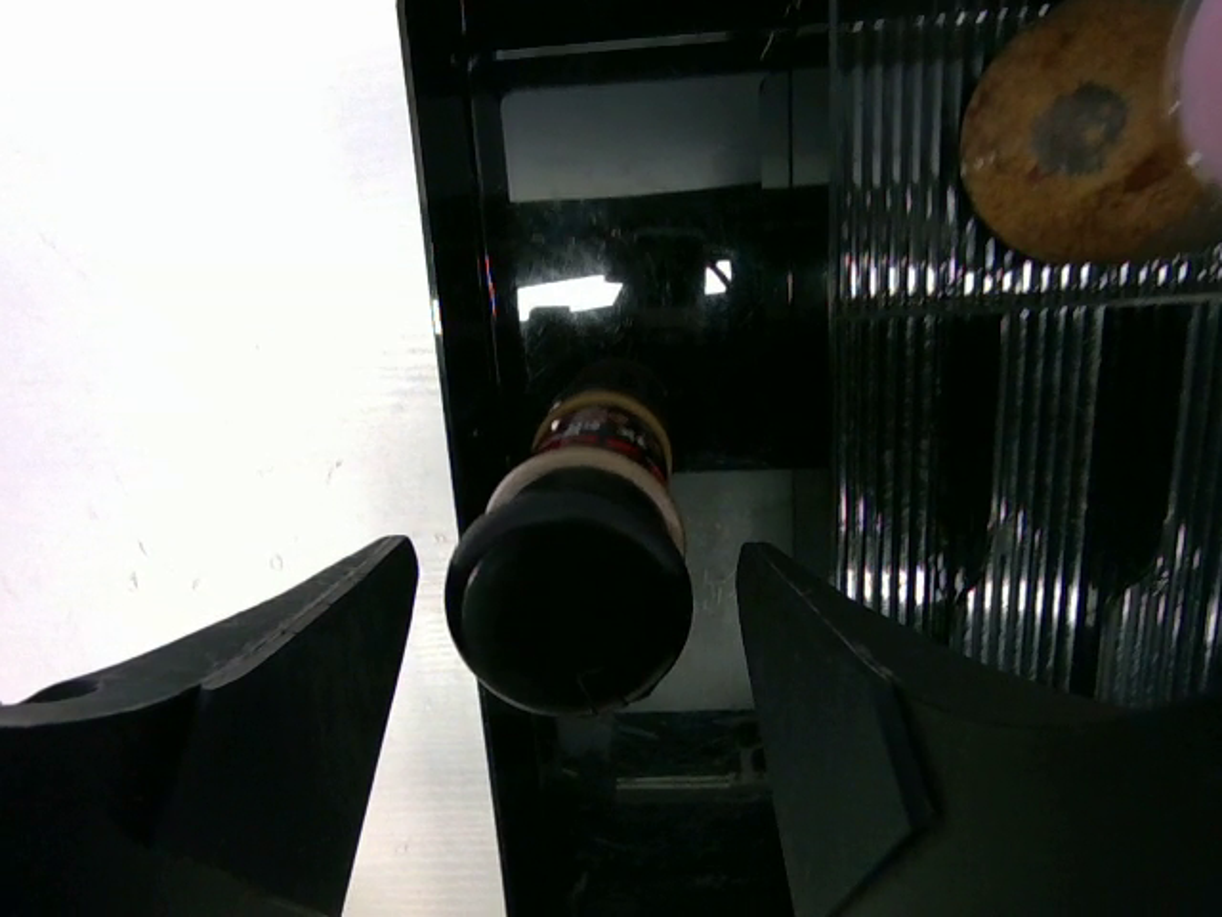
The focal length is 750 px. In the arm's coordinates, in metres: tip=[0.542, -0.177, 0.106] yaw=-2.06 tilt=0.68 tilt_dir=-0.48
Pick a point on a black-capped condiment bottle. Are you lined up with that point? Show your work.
Black-capped condiment bottle: pixel (573, 597)
Going straight down, the gripper lands at: (576, 555)
Error right in the picture: about 0.002 m
Error up in the picture: about 0.005 m, ignoring height (the point only appears below the landing spot because of the viewpoint)
Picture right, in the arm's axes = (cos(yaw), sin(yaw)) = (cos(-2.06), sin(-2.06)) = (-0.470, -0.883)
Picture up, in the arm's axes = (-sin(yaw), cos(yaw)) = (0.883, -0.470)
Move = error right * picture right + error up * picture up = 0.002 * (-0.470, -0.883) + 0.005 * (0.883, -0.470) = (0.003, -0.004) m
New position = tip + move = (0.542, -0.177) + (0.003, -0.004) = (0.545, -0.181) m
Distance to move = sqrt(0.003^2 + (-0.004)^2) = 0.005 m
Lined up (within 0.02 m)? 0.005 < 0.02, so yes
